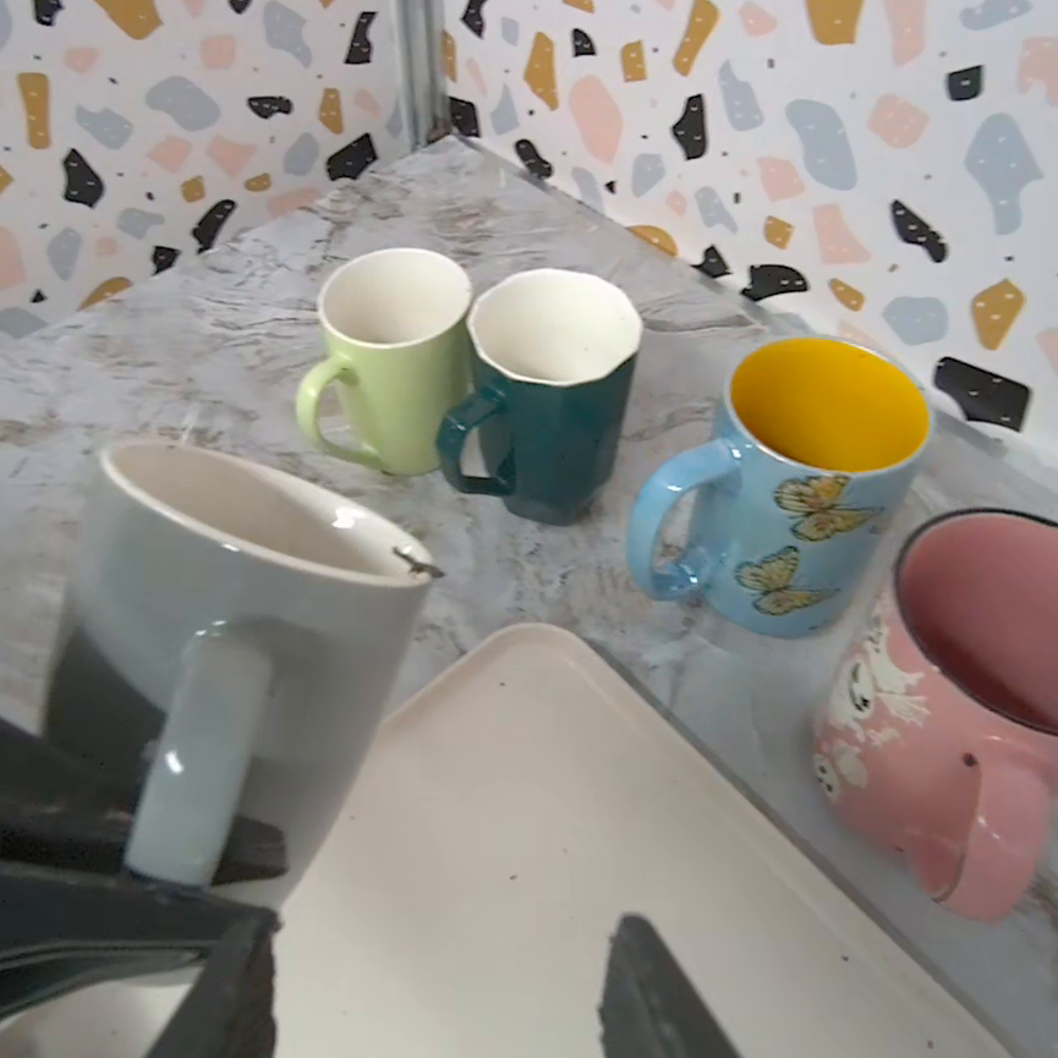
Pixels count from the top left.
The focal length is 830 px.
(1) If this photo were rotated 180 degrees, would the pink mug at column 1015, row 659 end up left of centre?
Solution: Yes
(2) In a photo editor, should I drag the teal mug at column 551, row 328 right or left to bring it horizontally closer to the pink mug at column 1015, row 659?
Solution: Right
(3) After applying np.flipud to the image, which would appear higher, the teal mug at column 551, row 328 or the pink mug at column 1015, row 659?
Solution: The pink mug
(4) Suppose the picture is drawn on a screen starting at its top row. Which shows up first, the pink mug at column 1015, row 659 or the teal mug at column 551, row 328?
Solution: The teal mug
